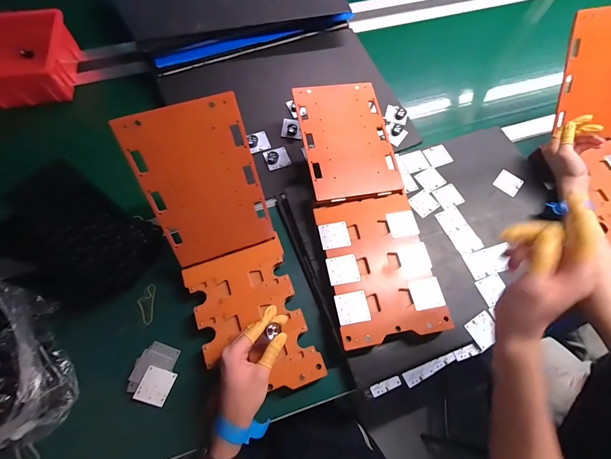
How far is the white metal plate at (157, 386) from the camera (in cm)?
46.0
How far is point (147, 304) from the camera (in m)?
0.518
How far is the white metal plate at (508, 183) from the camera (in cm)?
59.7
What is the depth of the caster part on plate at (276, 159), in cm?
63.2
